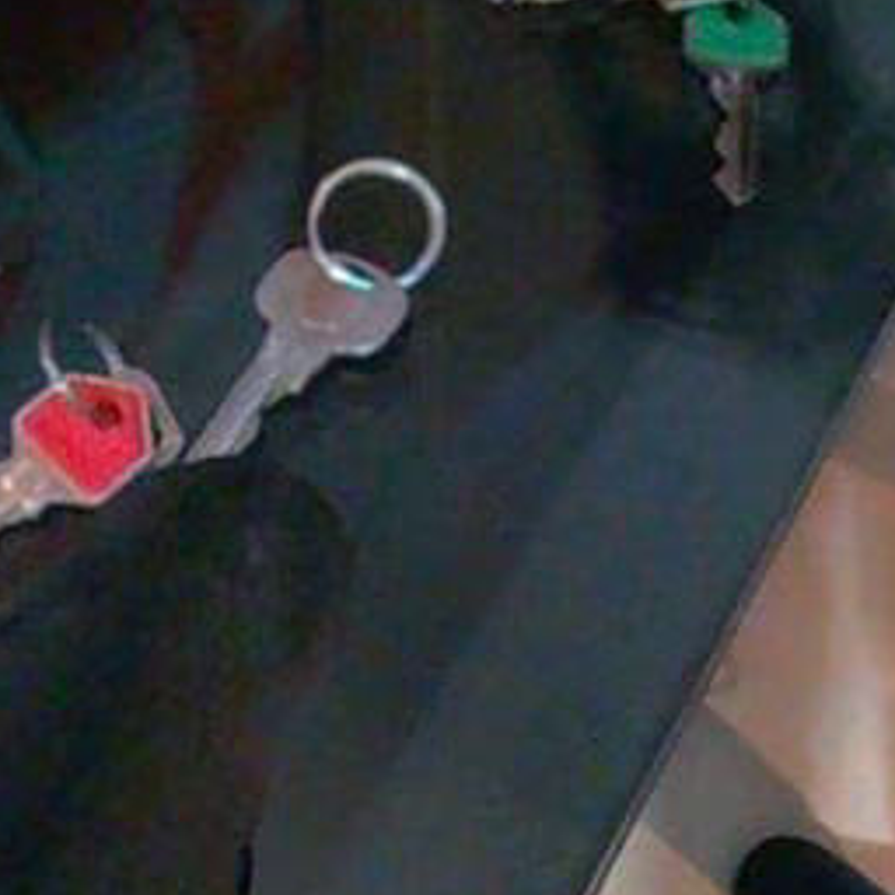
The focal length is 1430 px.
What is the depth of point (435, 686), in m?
0.224
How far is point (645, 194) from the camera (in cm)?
26.6
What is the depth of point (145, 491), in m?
0.092
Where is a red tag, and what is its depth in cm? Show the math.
Location: (85, 428)
Endpoints: (54, 467), (133, 388)
Size in the image = √((133 − 54)² + (467 − 388)²) = 112 px
Actual size ≈ 1.8 cm
Distance from the camera = focal length × actual size ÷ size in the image = 1430 × 1.8 ÷ 112 = 23.0 cm
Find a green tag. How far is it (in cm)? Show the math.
Location: (739, 36)
Endpoints: (686, 36), (788, 36)
Size in the image = 788 − 686 = 102 px
Actual size ≈ 2.0 cm
Distance from the camera = focal length × actual size ÷ size in the image = 1430 × 2.0 ÷ 102 = 28.0 cm
